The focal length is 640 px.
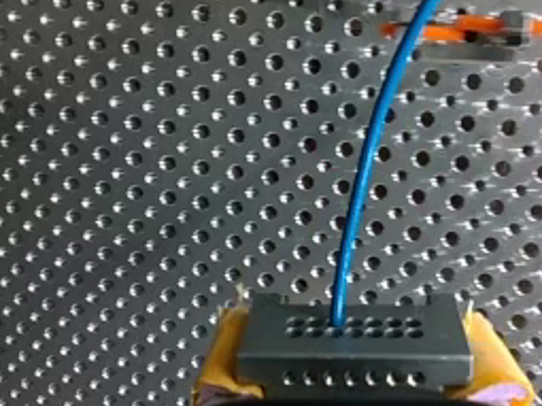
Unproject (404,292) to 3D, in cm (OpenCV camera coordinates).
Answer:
(7.2, 4.8, 34.0)

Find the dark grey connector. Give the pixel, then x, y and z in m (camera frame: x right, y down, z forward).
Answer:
(356, 341), at (0.015, 0.024, 0.110)

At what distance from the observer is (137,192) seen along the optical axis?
383mm

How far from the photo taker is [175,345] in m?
0.394

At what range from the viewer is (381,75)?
0.319m

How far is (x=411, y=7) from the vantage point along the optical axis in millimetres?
307

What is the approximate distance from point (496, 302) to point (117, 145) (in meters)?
0.226

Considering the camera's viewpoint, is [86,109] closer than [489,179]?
No

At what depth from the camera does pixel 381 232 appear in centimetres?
34.0

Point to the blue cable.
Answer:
[366,160]

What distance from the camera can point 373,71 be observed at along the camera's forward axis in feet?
1.047

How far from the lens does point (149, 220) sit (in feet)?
1.245

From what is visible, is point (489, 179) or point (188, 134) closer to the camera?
point (489, 179)

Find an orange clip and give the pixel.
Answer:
(464,28)

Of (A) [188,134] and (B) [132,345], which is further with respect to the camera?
(B) [132,345]

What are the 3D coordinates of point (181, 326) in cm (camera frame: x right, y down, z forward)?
(-5.3, 7.4, 39.0)

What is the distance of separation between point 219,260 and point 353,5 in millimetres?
158

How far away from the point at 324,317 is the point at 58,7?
0.304 m

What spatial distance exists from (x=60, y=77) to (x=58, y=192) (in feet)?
0.217

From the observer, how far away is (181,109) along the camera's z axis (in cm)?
36.0
